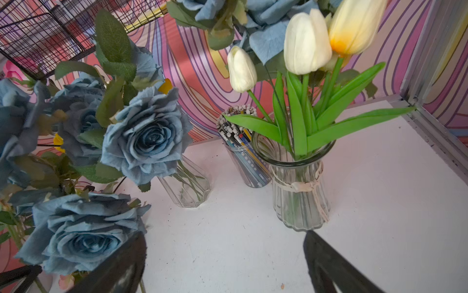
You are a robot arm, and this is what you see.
Does the cream ribbon lie closer than 22 cm to the tips of the claw? Answer yes or no.

Yes

Is the pencil jar at (252, 168) found on the right side of the jaws from the camera's view? Answer yes or no.

Yes

Along the approach direction, how far is the pencil jar at (252, 168) past the fingertips?

25.1 cm

